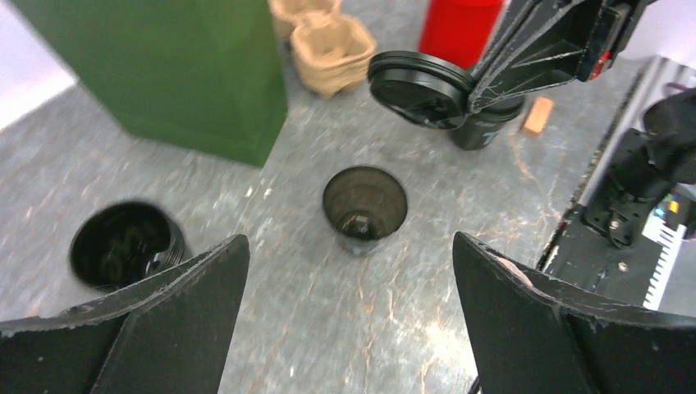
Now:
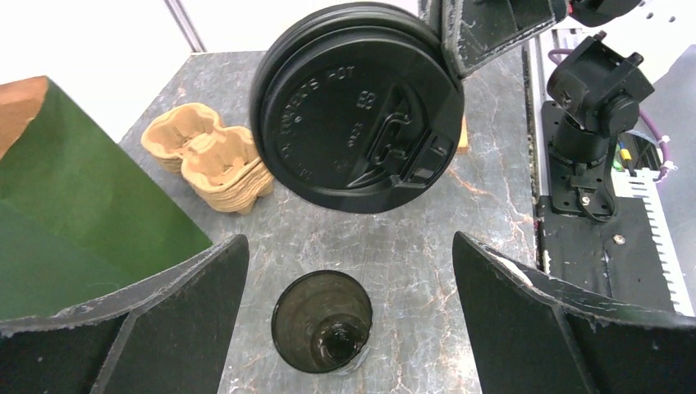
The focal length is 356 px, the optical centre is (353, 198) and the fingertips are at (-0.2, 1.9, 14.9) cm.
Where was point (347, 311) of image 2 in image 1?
[377, 212]
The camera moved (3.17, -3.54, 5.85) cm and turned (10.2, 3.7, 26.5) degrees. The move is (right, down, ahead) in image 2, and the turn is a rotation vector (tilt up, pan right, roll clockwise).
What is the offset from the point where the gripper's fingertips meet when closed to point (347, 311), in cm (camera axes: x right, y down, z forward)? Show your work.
Match in image 1: (377, 212)
Lens distortion: small
With the camera's turn undone = (377, 212) rotated by (-10.2, -3.7, -26.5) degrees = (373, 267)
Parallax in y = 267 - 311 = -44 px
Pixels from centre = 267 - 198 = 69 px
Depth = (focal length * move down - pixels from centre * move ahead) / parallax = (356 * (-3.54) - 69 * 5.85) / (-44) = (-1260.24 - 403.65) / (-44) = -1663.89 / (-44) = 37.8 cm
Right of the camera = (x - centre x) * depth / focal length = (347 - 353) * 37.8 / 356 = -0.6 cm
Down from the camera = (y - centre y) * depth / focal length = (311 - 198) * 37.8 / 356 = 12.0 cm
Offset = (right, down, depth) - fingertips = (-0.6, 12.0, 37.8) - (-0.2, 1.9, 14.9) = (-0.4, 10.1, 22.9) cm
Between the fingers? no
